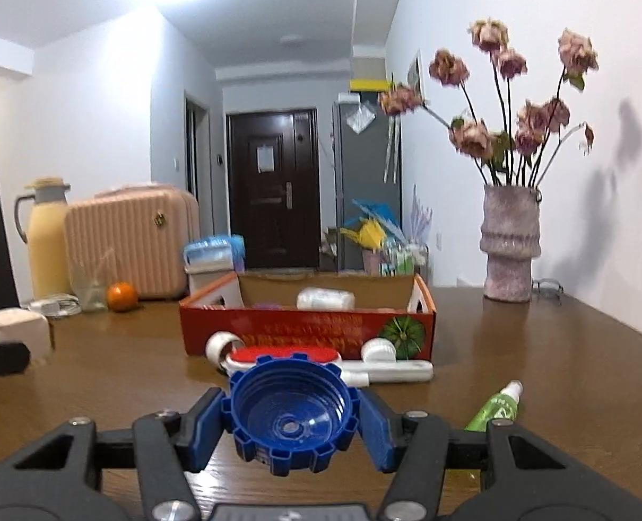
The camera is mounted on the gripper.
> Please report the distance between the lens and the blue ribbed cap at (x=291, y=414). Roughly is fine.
Approximately 0.14 m.
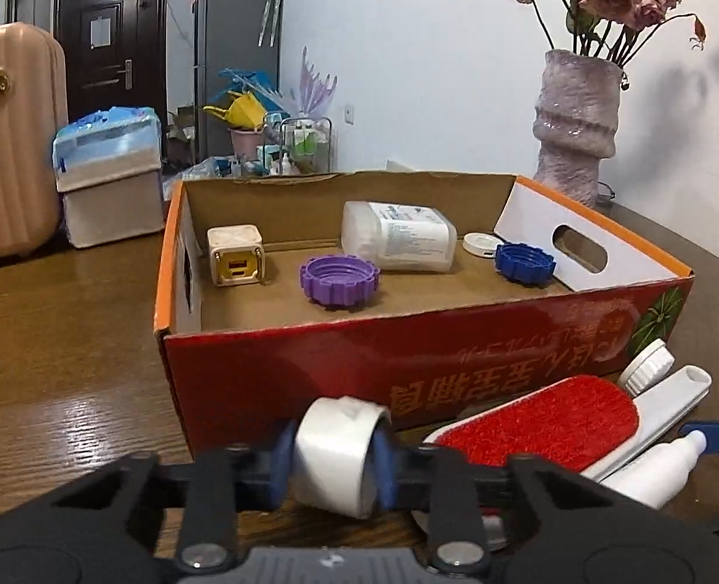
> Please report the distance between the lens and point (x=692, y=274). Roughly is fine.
Approximately 0.24 m.
